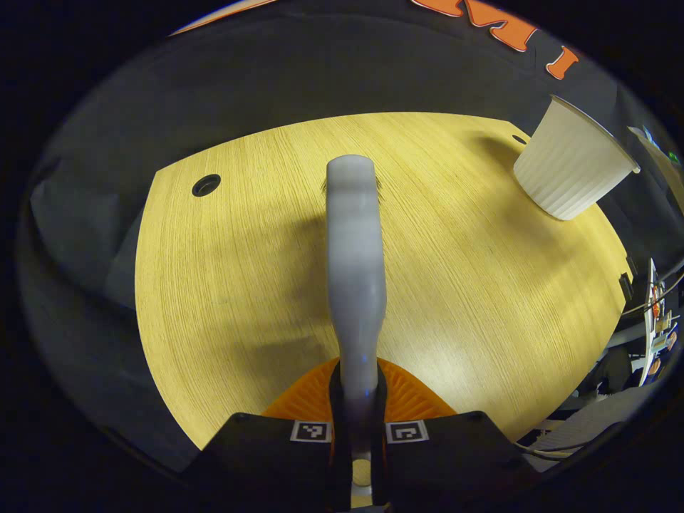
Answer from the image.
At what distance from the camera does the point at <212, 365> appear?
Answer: 15.9 centimetres
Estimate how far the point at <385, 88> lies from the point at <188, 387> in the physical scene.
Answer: 54.8 centimetres
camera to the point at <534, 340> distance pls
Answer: 16.4 centimetres
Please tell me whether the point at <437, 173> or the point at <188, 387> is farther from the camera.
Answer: the point at <437, 173>
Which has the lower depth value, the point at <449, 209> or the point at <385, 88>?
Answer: the point at <449, 209>
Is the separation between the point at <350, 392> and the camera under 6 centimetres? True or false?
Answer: false
